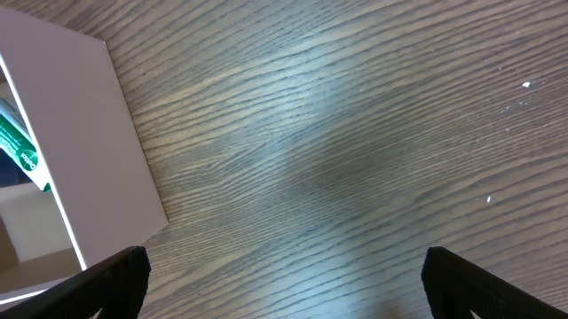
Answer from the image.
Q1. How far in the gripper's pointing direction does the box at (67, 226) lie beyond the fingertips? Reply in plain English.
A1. About 7.4 centimetres, forward only.

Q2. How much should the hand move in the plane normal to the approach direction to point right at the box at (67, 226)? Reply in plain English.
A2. It's 13.6 centimetres left and 4.3 centimetres down in the gripper's frame.

